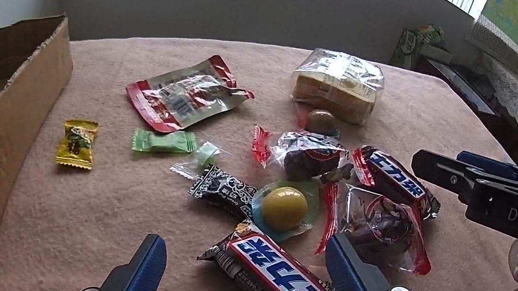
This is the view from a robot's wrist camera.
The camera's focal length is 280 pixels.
Measured across, the yellow ball candy at pixel x=284, y=207 comes to 2.8 cm.
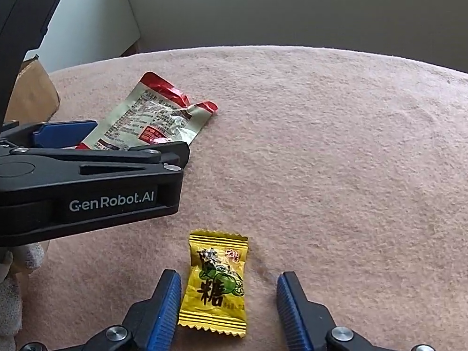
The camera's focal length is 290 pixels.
Measured across, the small yellow candy wrapper at pixel x=213, y=297 comes to 2.3 cm.
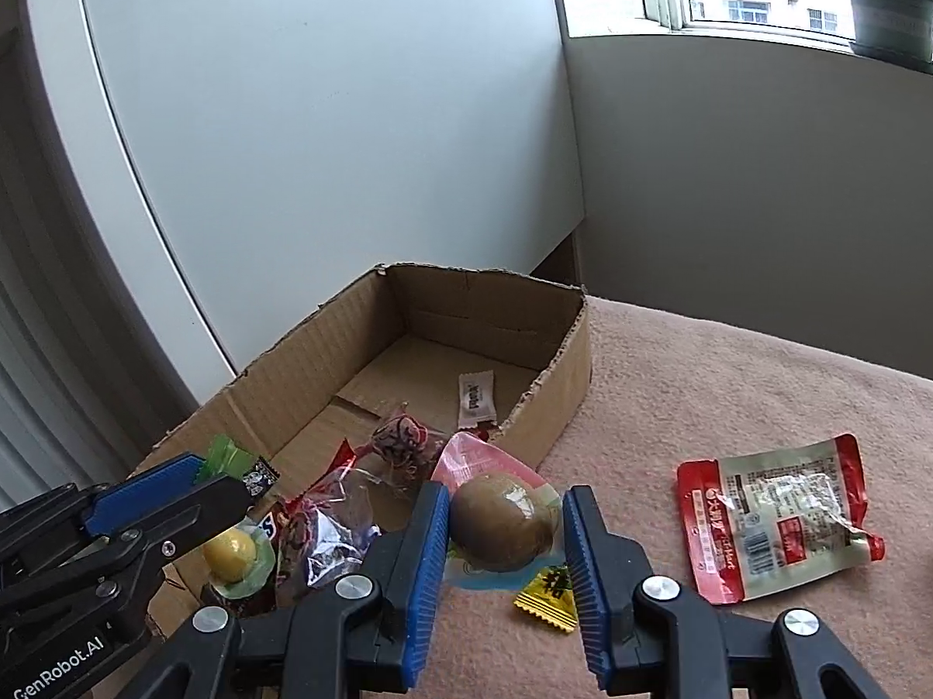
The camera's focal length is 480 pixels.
Measured across, the egg at pixel x=499, y=524 comes to 2.2 cm.
